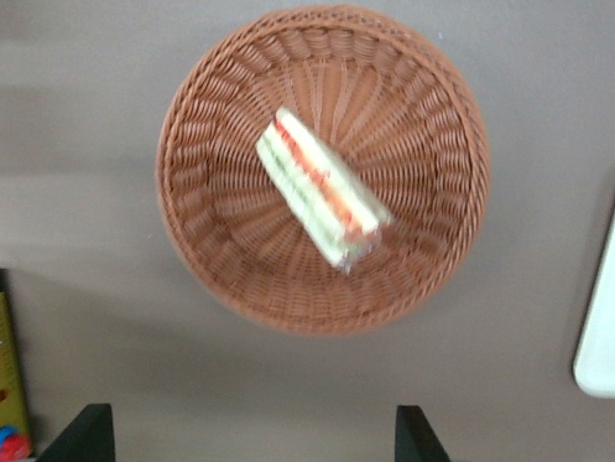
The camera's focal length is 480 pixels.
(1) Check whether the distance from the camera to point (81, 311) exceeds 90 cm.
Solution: No.
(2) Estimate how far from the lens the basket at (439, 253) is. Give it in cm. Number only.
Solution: 45.3
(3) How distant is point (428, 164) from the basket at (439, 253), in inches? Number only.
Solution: 3.3
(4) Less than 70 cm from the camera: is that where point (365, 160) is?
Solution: Yes.
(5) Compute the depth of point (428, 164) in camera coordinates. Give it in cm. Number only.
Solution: 46.1
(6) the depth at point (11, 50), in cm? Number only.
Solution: 45.6
